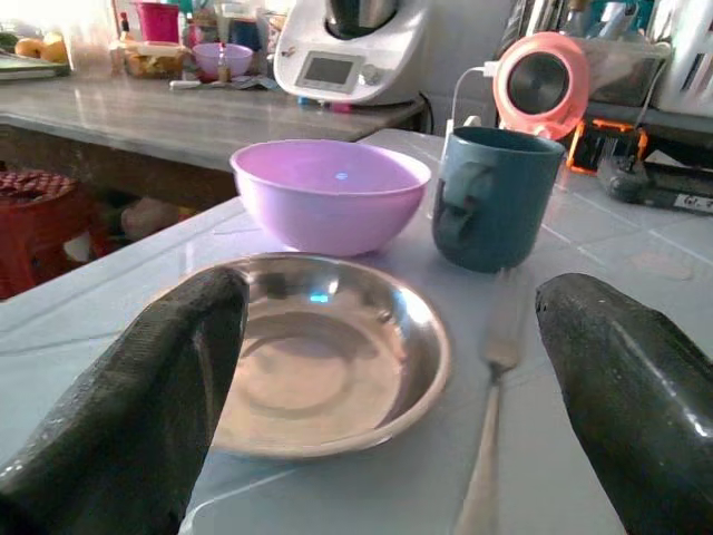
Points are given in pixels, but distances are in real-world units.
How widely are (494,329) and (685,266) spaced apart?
232mm

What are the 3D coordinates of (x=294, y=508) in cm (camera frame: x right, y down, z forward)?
(-2.3, 8.8, 16.3)

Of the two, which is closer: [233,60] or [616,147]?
[616,147]

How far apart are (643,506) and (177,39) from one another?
4.491 feet

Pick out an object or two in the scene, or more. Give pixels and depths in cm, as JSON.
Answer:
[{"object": "fork", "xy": [496, 344], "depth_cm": 25.6}]

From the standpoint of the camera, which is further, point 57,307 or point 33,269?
point 33,269

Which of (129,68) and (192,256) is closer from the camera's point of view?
(192,256)

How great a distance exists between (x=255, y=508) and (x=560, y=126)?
673 millimetres

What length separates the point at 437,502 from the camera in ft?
0.559

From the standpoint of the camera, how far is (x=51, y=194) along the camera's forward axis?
1024mm

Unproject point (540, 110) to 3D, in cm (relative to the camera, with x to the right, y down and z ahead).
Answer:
(27.0, -22.5, 66.7)

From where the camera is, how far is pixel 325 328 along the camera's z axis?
0.810ft

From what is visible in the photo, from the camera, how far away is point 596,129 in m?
0.610

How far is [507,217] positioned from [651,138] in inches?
20.91

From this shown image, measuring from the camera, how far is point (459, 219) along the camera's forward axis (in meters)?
0.305

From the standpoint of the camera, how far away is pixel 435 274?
0.322 metres

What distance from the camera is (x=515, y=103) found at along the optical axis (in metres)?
0.679

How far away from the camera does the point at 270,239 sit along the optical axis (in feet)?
1.162
